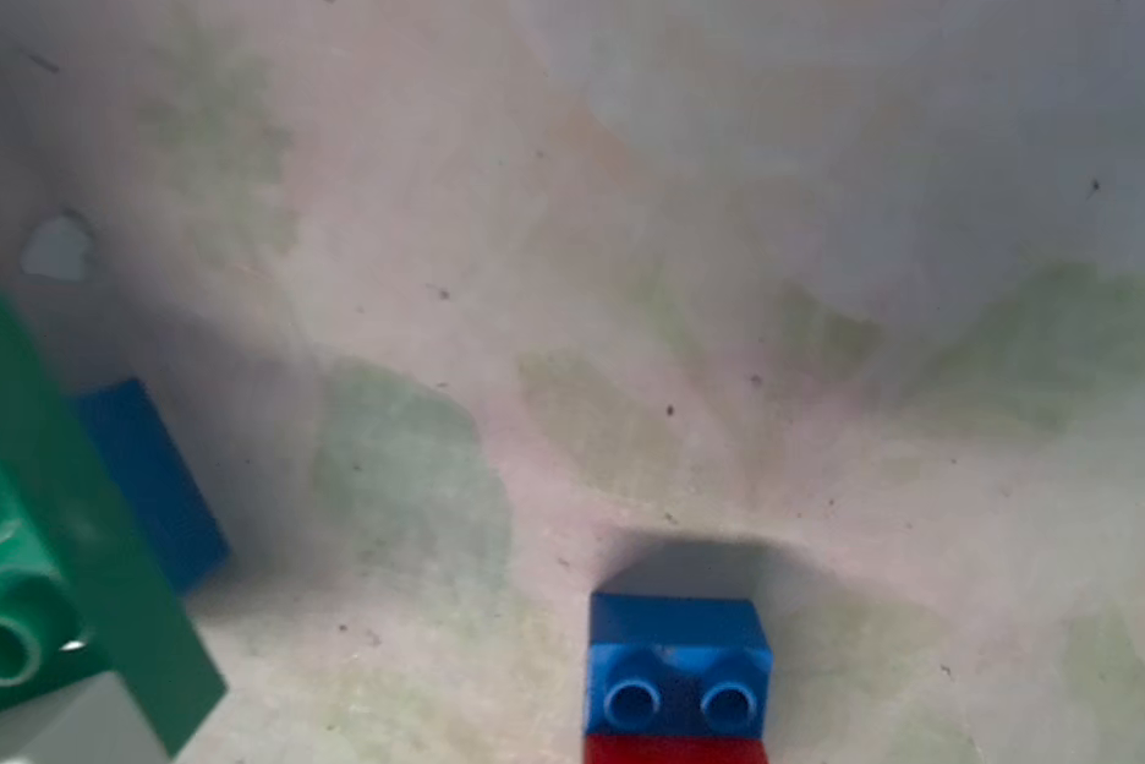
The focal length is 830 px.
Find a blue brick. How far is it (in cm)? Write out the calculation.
Location: (678, 671)
Opposite edges: (587, 663), (770, 668)
Size in the image = √((770 - 587)² + (668 - 663)²) = 183 px
Actual size ≈ 3.1 cm
Distance = focal length × actual size / size in the image = 830 × 3.1 / 183 = 14.1 cm
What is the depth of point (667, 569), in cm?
15.9
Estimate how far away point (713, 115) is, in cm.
14.0
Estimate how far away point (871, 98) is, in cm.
14.1
